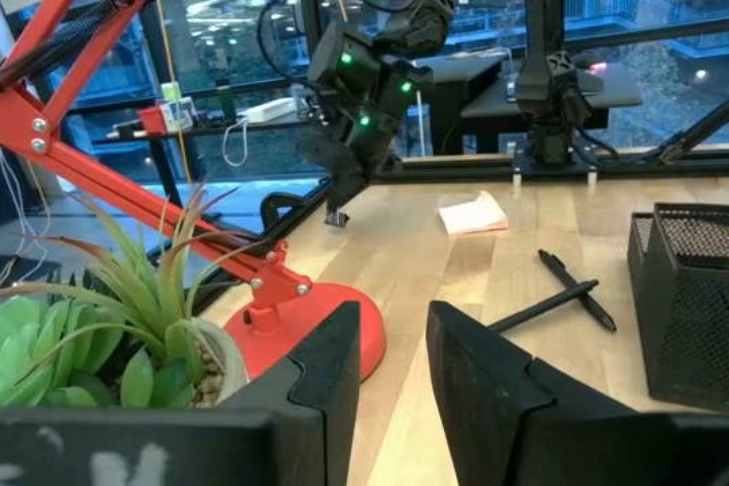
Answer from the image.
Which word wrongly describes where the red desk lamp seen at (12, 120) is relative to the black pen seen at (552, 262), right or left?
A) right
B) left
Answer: A
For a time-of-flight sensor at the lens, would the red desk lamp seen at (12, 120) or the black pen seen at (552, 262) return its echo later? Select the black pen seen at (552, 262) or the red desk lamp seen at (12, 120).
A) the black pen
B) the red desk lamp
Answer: A
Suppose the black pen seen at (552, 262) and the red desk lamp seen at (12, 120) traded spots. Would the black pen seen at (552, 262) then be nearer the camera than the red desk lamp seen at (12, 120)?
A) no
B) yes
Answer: B
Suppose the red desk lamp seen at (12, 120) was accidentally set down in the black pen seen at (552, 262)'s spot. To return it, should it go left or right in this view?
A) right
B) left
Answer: B
